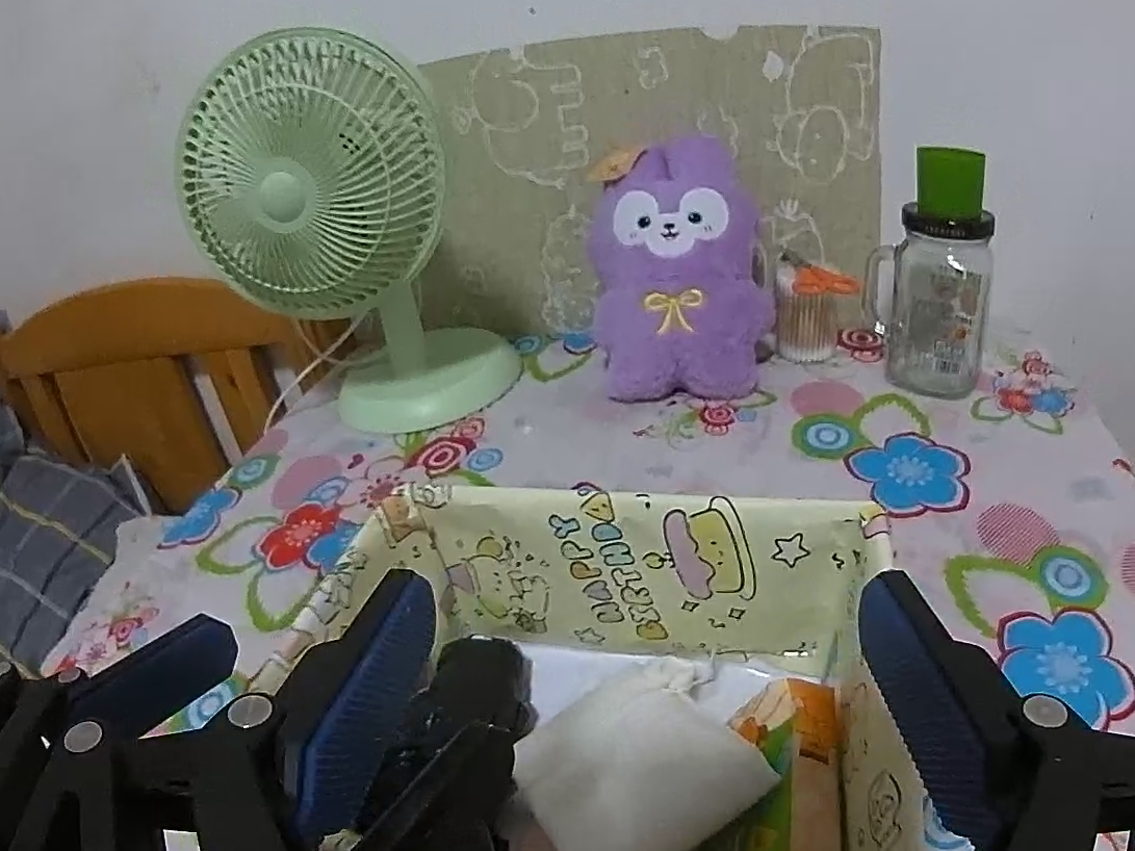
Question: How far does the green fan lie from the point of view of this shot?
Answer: ~0.356 meters

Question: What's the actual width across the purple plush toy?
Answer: ~0.120 meters

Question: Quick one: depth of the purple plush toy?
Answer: ~0.466 meters

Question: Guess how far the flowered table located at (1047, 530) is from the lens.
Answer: ~0.319 meters

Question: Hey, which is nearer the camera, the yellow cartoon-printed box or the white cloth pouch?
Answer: the white cloth pouch

